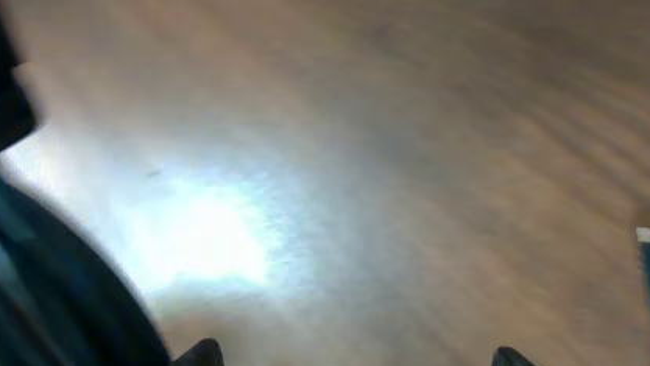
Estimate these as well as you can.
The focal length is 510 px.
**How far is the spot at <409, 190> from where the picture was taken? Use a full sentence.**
In this image, the depth of the spot at <409, 190> is roughly 0.277m.

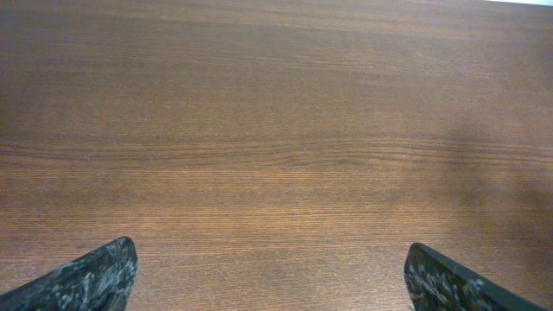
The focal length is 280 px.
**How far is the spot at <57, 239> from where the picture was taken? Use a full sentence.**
In this image, the depth of the spot at <57, 239> is roughly 0.271m.

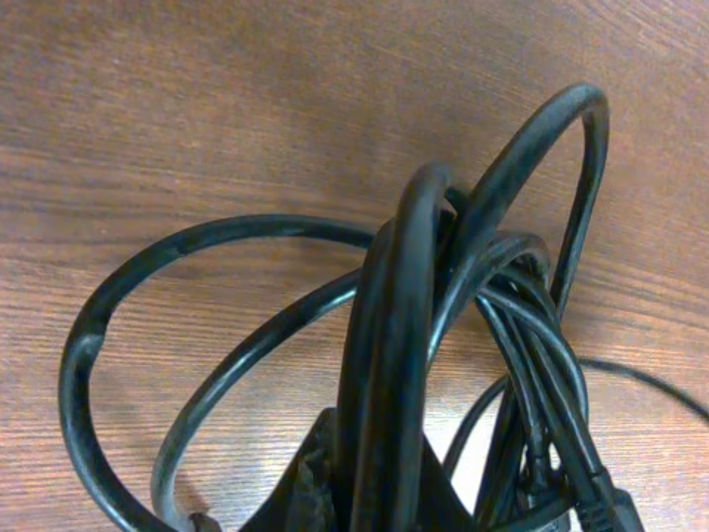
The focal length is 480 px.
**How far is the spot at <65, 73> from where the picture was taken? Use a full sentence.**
In this image, the depth of the spot at <65, 73> is roughly 0.162m.

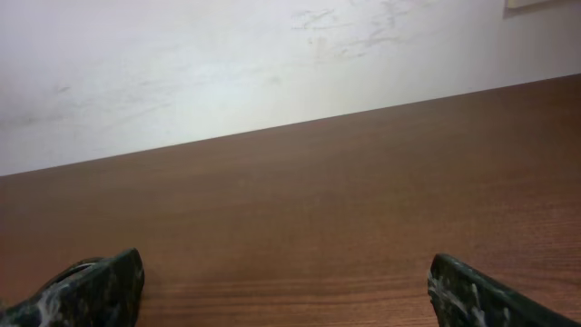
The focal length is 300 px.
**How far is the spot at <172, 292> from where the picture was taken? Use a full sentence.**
In this image, the depth of the spot at <172, 292> is roughly 0.315m.

